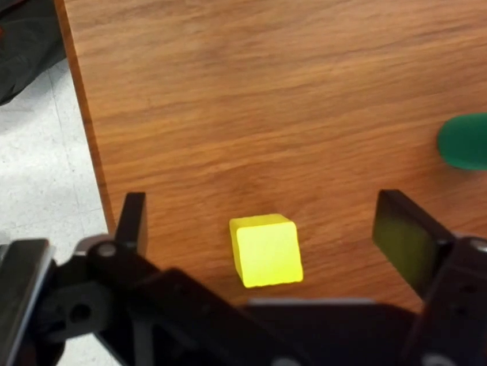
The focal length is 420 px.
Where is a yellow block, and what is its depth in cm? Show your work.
Position in the image: (262, 234)
Edge pixels: (234, 254), (298, 245)
Span in the image = √((298 - 234)² + (254 - 245)²) = 65 px
Real span ≈ 3.2 cm
Depth = focal length × real span / span in the image = 420 × 3.2 / 65 = 20.7 cm
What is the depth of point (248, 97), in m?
0.24
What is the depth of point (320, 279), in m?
0.24
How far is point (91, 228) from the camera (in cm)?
101.2
